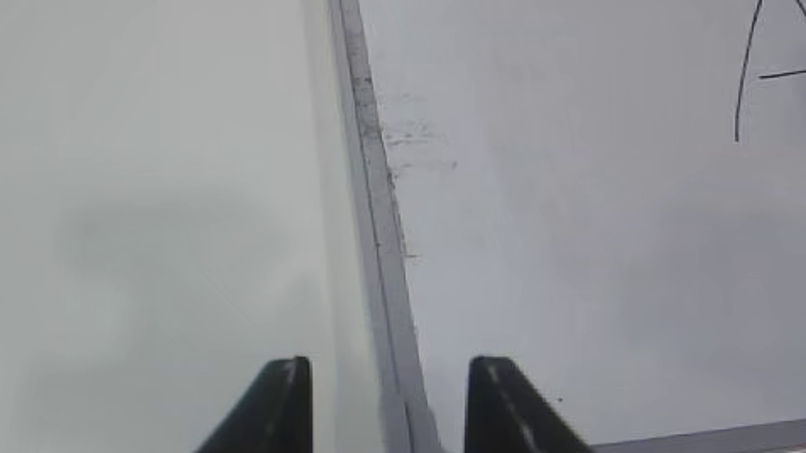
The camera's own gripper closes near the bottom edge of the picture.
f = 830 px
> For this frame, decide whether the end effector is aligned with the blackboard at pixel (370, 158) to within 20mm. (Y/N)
N.
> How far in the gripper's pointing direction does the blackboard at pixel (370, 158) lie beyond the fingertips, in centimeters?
Approx. 28.8cm.
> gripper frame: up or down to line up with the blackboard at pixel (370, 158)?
Down.
